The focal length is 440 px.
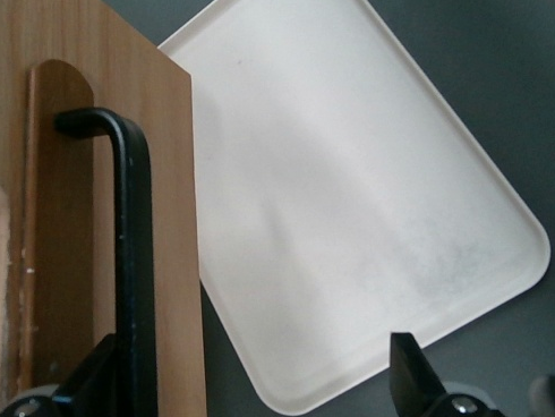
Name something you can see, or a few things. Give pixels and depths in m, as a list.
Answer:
- handle bar (135, 257): 0.138 m

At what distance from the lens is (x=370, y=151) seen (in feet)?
1.26

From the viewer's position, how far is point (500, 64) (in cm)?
35.6

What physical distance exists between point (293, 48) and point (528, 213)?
255 millimetres

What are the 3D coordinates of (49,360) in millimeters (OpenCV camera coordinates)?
(-73, 49, 142)

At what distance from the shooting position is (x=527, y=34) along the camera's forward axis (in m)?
0.35

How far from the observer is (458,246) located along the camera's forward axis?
354 mm

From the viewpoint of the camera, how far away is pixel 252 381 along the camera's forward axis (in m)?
0.39

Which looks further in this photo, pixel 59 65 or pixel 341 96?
pixel 341 96

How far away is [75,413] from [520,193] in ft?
1.13

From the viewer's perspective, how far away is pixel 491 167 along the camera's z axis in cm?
34.5

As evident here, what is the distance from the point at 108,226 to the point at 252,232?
0.24 meters

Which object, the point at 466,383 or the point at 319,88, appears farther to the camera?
the point at 319,88

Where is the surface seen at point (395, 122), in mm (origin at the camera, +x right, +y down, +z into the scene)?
(104, -76, 380)

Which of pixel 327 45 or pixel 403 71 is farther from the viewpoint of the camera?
pixel 327 45

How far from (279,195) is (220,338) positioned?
14.5cm

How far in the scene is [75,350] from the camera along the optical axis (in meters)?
0.15

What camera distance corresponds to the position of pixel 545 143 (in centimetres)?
33.9
